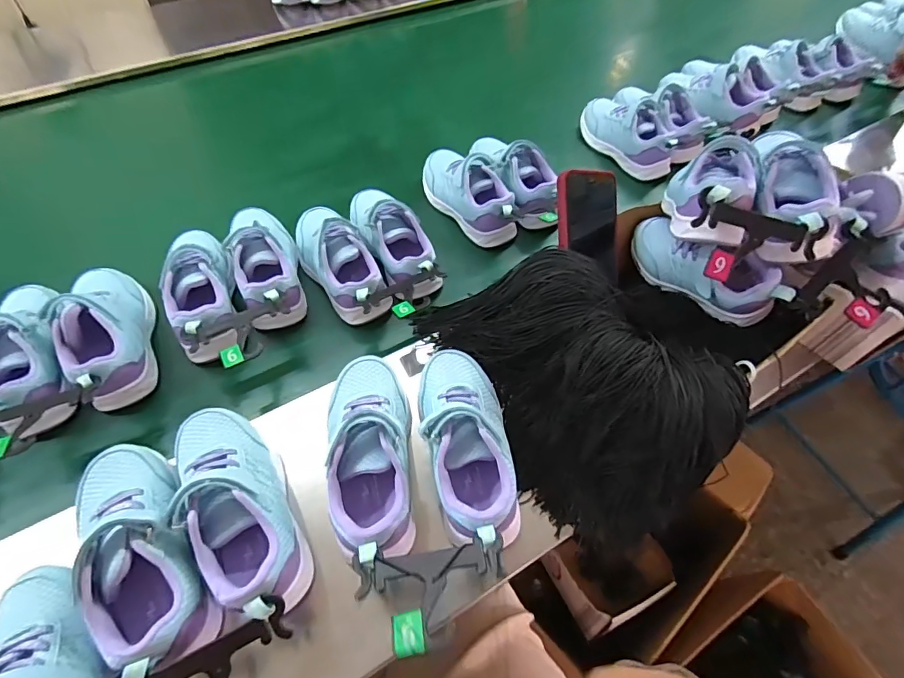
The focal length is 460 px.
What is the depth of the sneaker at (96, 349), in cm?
48.4
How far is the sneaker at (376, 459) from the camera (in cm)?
39.0
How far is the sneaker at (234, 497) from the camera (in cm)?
37.2
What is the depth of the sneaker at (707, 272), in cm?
47.5
